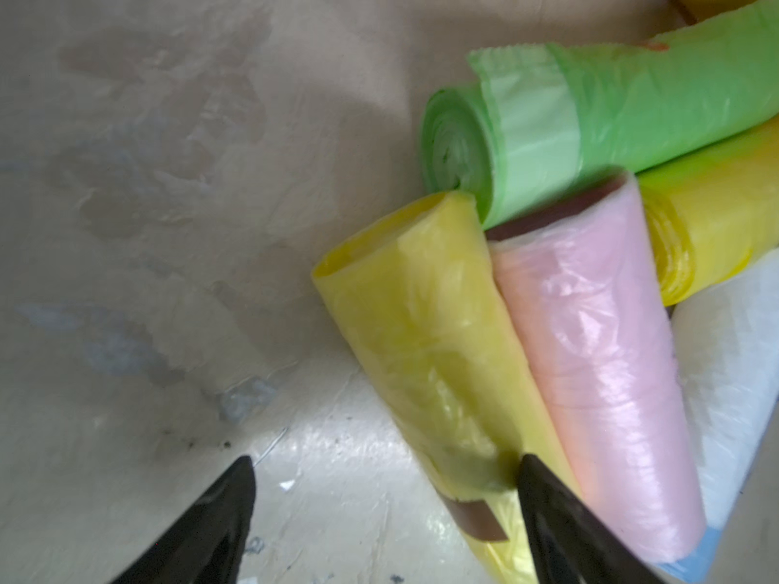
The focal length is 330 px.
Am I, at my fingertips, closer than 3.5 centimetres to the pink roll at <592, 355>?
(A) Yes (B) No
B
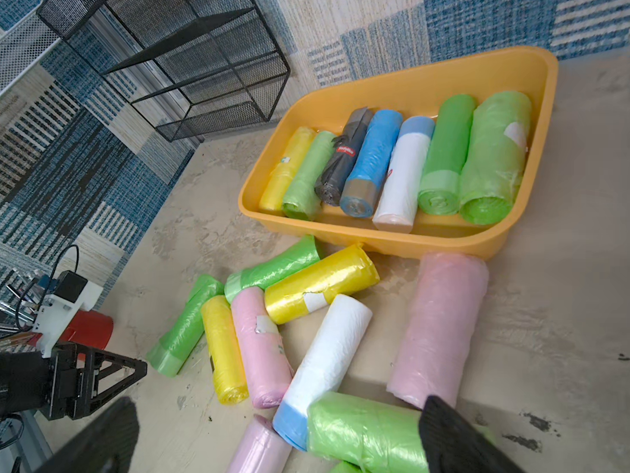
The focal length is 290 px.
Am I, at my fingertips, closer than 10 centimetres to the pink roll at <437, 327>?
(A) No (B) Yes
A
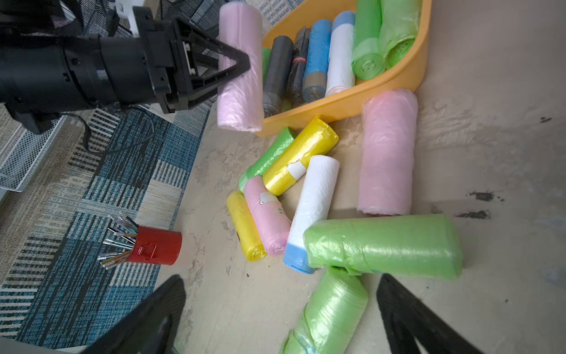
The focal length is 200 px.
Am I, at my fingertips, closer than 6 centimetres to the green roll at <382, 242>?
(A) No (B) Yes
A
